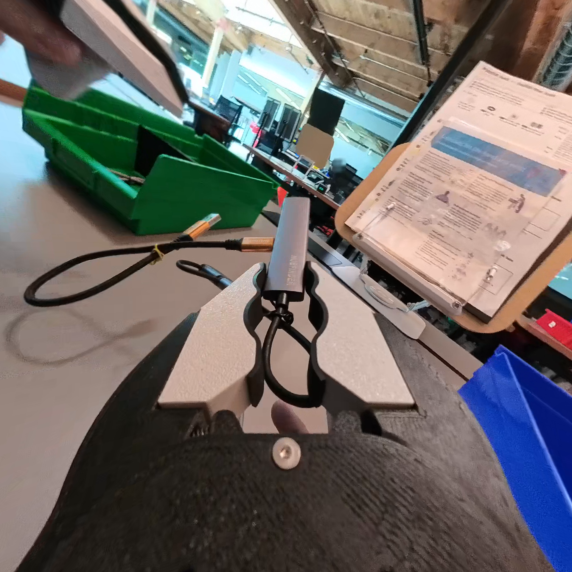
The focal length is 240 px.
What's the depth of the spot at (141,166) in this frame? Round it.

42 centimetres, roughly.

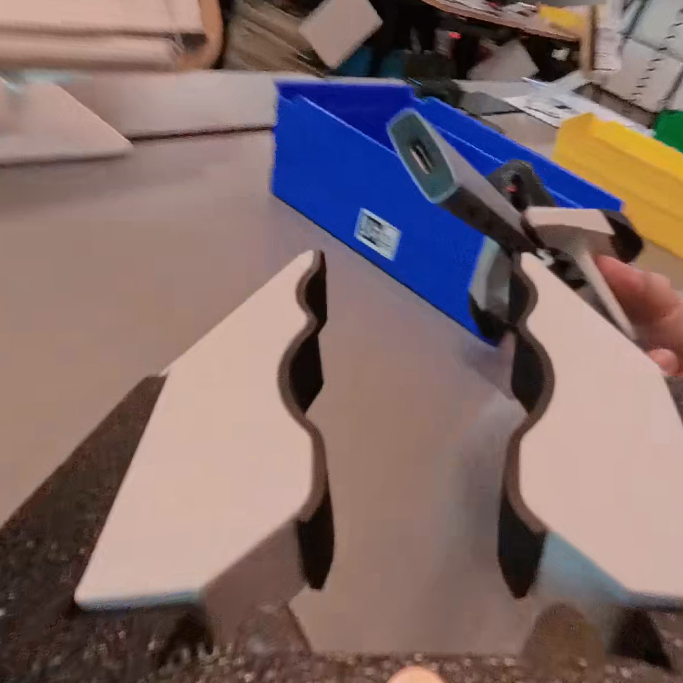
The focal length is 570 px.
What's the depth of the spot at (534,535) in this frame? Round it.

7 centimetres, roughly.

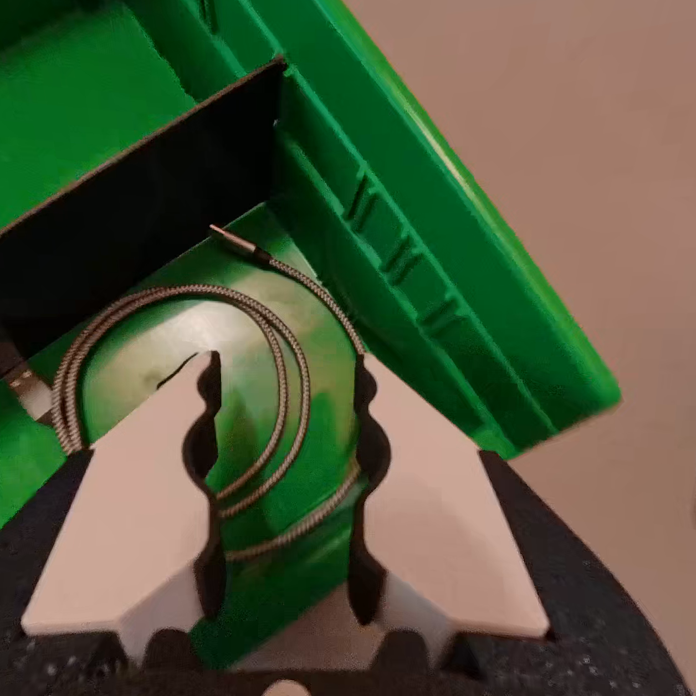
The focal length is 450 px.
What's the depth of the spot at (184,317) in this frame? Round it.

20 centimetres, roughly.

